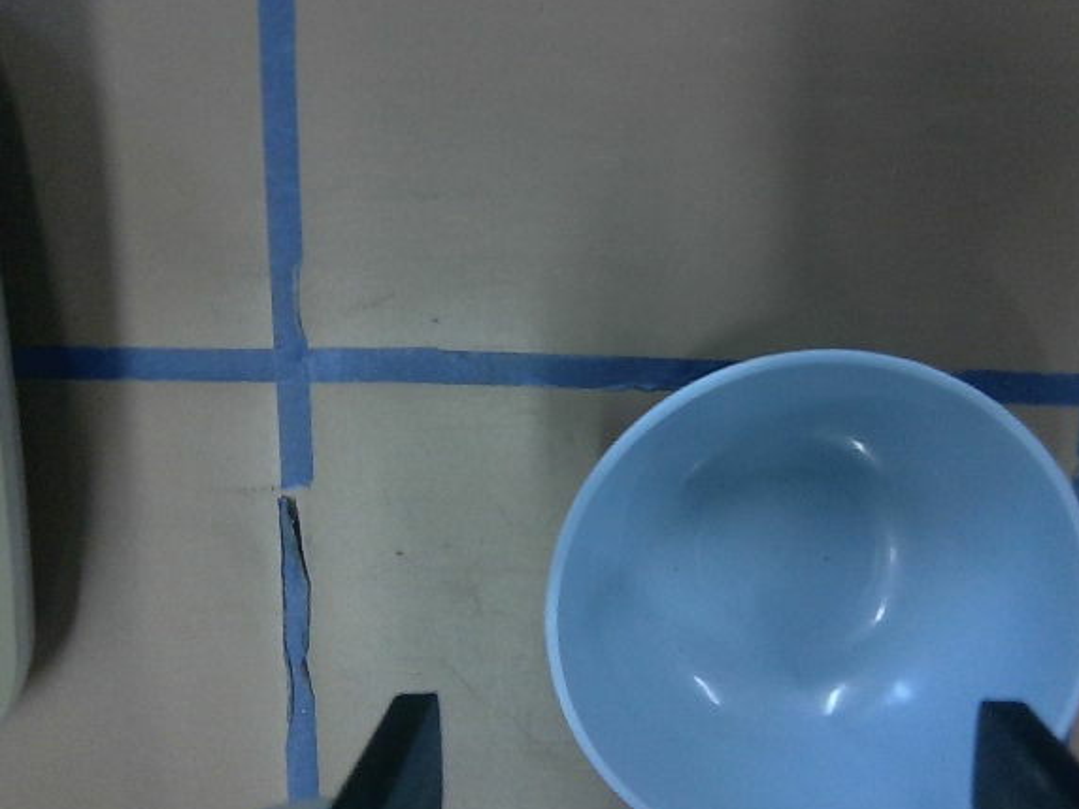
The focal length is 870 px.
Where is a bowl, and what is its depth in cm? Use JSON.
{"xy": [827, 551], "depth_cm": 25.8}
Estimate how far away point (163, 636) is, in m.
0.275
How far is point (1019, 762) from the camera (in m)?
0.128
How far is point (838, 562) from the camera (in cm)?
25.9
